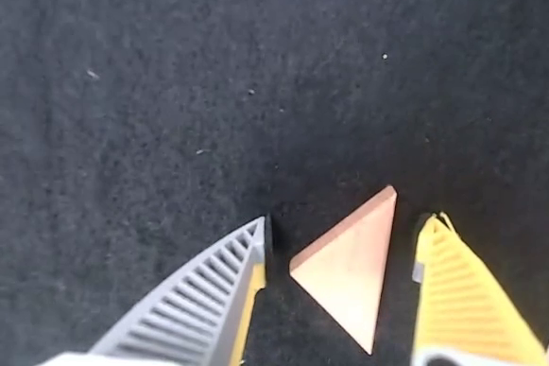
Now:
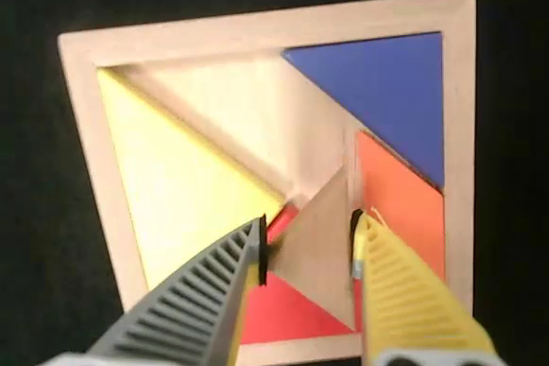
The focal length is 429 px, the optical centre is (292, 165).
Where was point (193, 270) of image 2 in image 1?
on the gripper
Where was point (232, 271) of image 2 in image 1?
on the gripper
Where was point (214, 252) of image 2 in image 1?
on the gripper
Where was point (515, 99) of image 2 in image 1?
out of view
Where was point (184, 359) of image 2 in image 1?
on the gripper
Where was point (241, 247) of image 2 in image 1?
on the gripper
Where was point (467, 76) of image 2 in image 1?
out of view
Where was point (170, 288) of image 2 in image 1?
on the gripper
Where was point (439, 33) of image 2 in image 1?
out of view
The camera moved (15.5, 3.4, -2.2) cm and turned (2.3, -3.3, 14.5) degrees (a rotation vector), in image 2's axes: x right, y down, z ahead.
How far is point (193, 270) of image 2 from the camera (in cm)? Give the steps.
Same point in image 1: it moves with the camera, so can't triangulate
Depth by eye ≈ 10.1 cm
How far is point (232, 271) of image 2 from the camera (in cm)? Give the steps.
Same point in image 1: it moves with the camera, so can't triangulate
Depth by eye ≈ 10.4 cm
